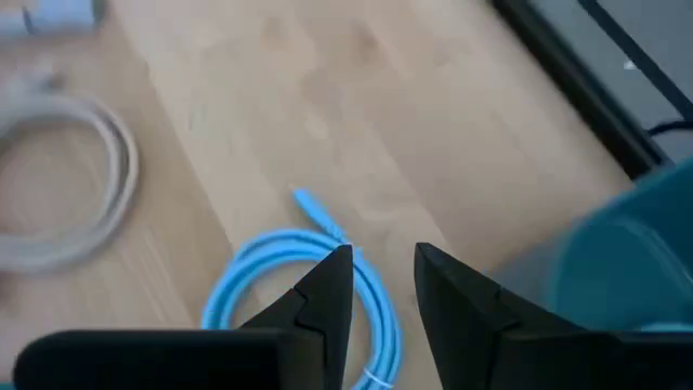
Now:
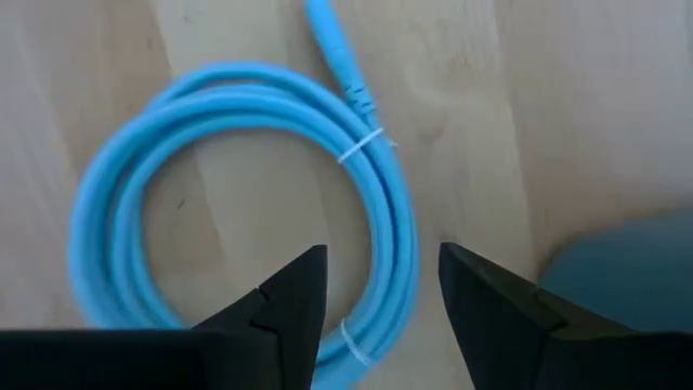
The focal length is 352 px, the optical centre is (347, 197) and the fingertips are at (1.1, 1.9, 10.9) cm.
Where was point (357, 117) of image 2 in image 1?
[335, 241]
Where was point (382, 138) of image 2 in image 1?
[351, 247]
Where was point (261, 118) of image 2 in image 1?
[287, 256]
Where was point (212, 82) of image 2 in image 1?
[259, 244]
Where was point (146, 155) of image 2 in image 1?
[232, 291]
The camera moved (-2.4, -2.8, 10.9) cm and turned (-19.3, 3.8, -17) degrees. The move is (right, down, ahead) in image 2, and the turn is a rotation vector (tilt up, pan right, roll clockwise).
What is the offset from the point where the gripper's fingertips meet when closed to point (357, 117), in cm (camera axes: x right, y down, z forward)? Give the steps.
Match in image 1: (335, 241)
Lens distortion: small
Without the rotation = (335, 241) rotated by (19.3, -3.8, 17) degrees = (317, 114)
Parallax in x = 317 - 357 = -40 px
Pixels from centre = 317 - 347 = -30 px
Depth = (focal length × move right - pixels from centre × move ahead) / parallax = (352 × (-2.4) - (-30) × 10.9) / (-40) = (-844.8 - (-327)) / (-40) = -517.8 / (-40) = 12.9 cm
Right of the camera = (x - centre x) × depth / focal length = (357 - 347) × 12.9 / 352 = 0.4 cm
Down from the camera = (y - centre y) × depth / focal length = (117 - 197) × 12.9 / 352 = -2.9 cm
From the fingertips = (right, down, depth) - fingertips = (0.4, -2.9, 12.9) - (1.1, 1.9, 10.9) = (-0.7, -4.8, 2.0) cm
Between the fingers? no
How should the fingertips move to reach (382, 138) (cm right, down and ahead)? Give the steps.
Match in image 1: (351, 247)
Lens distortion: small
Without the rotation = (351, 247) rotated by (19.3, -3.8, 17) degrees = (330, 124)
Parallax in x = 330 - 382 = -52 px
Pixels from centre = 330 - 347 = -17 px
Depth = (focal length × move right - pixels from centre × move ahead) / parallax = (352 × (-2.4) - (-17) × 10.9) / (-52) = (-844.8 - (-185.3)) / (-52) = -659.5 / (-52) = 12.7 cm
Right of the camera = (x - centre x) × depth / focal length = (382 - 347) × 12.7 / 352 = 1.3 cm
Down from the camera = (y - centre y) × depth / focal length = (138 - 197) × 12.7 / 352 = -2.1 cm
From the fingertips = (right, down, depth) - fingertips = (1.3, -2.1, 12.7) - (1.1, 1.9, 10.9) = (0.2, -4.0, 1.8) cm
Between the fingers? no
